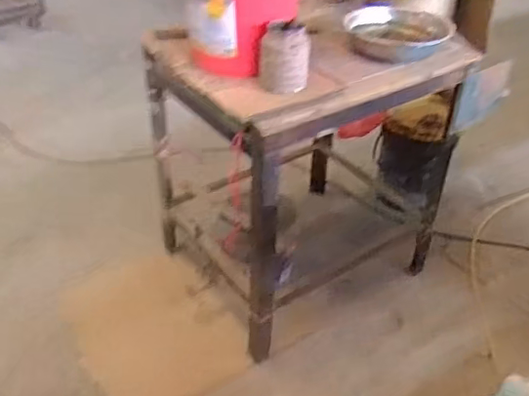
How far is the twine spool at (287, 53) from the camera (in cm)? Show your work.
Endpoints: (282, 21), (282, 94)
True size: about 16.1 cm
Size in the image = 94 - 21 = 73 px
Focal length: about 560 px
Depth = focal length * true size / size in the image = 560 * 16.1 / 73 = 123.5 cm
